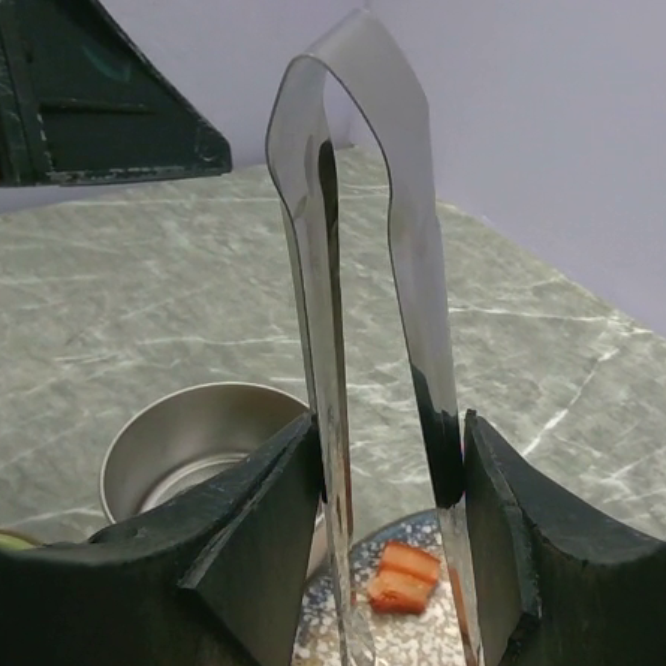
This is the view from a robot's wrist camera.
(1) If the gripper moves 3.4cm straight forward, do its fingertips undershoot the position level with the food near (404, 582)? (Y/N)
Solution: N.
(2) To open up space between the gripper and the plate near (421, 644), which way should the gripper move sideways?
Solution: Left.
